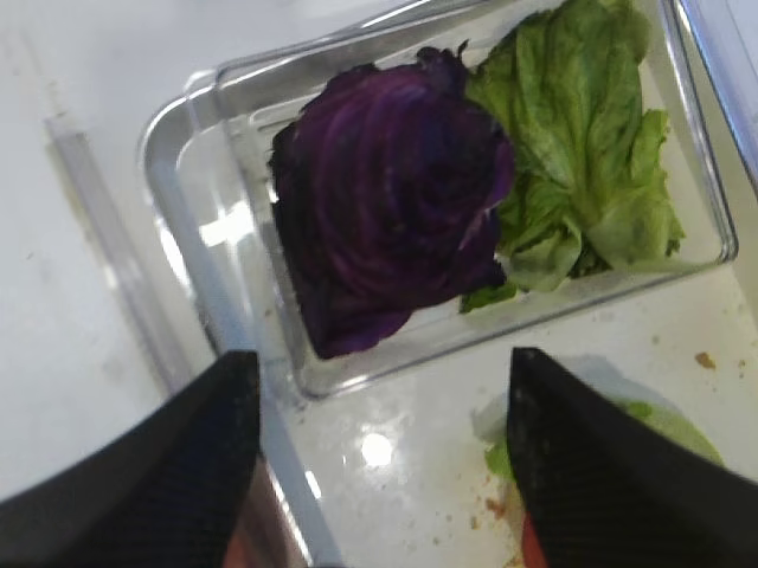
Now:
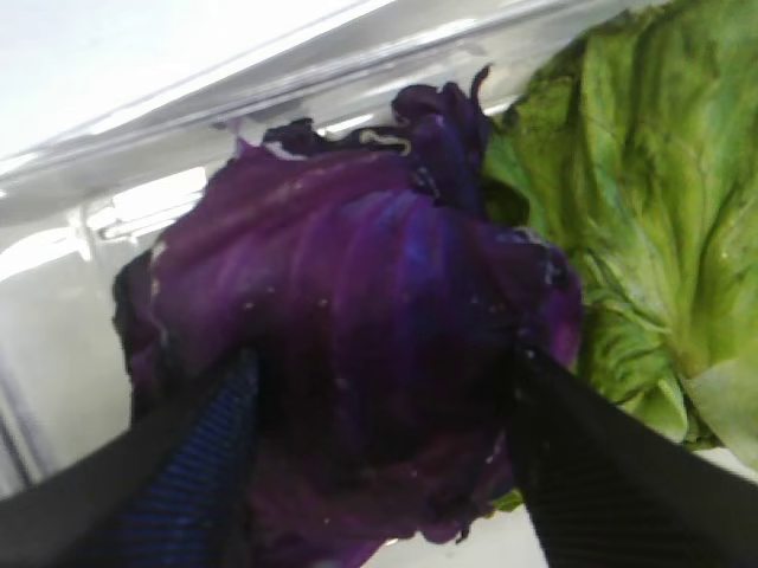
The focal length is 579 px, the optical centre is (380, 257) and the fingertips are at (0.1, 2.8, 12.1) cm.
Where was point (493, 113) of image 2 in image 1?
[470, 67]
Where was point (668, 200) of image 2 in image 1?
[564, 113]
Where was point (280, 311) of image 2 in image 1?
[358, 144]
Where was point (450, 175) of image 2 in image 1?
[445, 89]
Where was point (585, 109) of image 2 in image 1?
[518, 64]
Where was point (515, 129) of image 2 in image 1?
[483, 79]
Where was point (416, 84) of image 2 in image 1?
[428, 46]
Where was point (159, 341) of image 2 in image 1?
[295, 165]
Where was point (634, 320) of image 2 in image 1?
[549, 182]
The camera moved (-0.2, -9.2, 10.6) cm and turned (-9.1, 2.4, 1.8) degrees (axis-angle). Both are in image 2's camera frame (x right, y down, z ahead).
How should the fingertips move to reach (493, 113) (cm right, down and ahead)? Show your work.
In image 1: (470, 67)
Lens distortion: small
Corrected for the turn = (470, 67) rotated by (9.1, -2.4, -1.8) degrees = (443, -43)
Shift in y = -43 - 113 = -156 px
Pixels from centre = -43 - 257 = -300 px
Depth = (focal length * move down - pixels from centre * move ahead) / shift = (579 * (-9.2) - (-300) * 10.6) / (-156) = (-5326.8 - (-3180)) / (-156) = -2146.8 / (-156) = 13.8 cm
Right of the camera = (x - centre x) * depth / focal length = (493 - 380) * 13.8 / 579 = 2.7 cm
Down from the camera = (y - centre y) * depth / focal length = (113 - 257) * 13.8 / 579 = -3.4 cm
From the fingertips = (right, down, depth) - fingertips = (2.7, -3.4, 13.8) - (0.1, 2.8, 12.1) = (2.6, -6.2, 1.7) cm
Would the fingertips close on that exact spot? no
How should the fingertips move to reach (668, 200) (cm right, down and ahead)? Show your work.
In image 1: (564, 113)
Lens distortion: small
Corrected for the turn = (564, 113) rotated by (9.1, -2.4, -1.8) degrees = (541, 7)
Shift in y = 7 - 200 = -193 px
Pixels from centre = 7 - 257 = -250 px
Depth = (focal length * move down - pixels from centre * move ahead) / shift = (579 * (-9.2) - (-250) * 10.6) / (-193) = (-5326.8 - (-2650)) / (-193) = -2676.8 / (-193) = 13.9 cm
Right of the camera = (x - centre x) * depth / focal length = (668 - 380) * 13.9 / 579 = 6.9 cm
Down from the camera = (y - centre y) * depth / focal length = (200 - 257) * 13.9 / 579 = -1.4 cm
From the fingertips = (right, down, depth) - fingertips = (6.9, -1.4, 13.9) - (0.1, 2.8, 12.1) = (6.8, -4.2, 1.8) cm
Would the fingertips close on that exact spot? no
